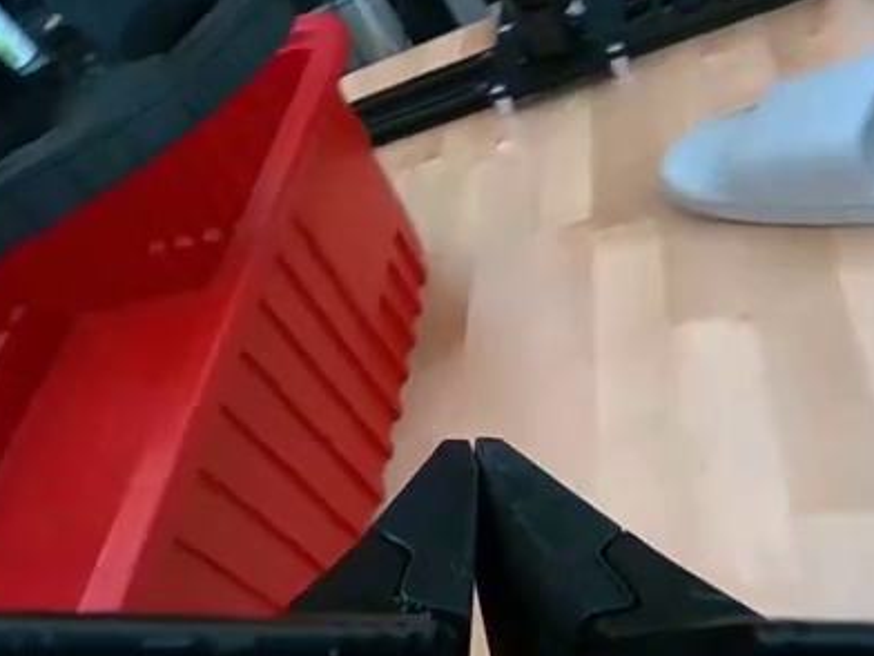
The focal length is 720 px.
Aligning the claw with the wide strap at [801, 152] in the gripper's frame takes 22.0 centimetres right and 2.1 centimetres up.
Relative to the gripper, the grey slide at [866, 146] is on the right.
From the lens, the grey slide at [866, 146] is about 40.1 centimetres away.
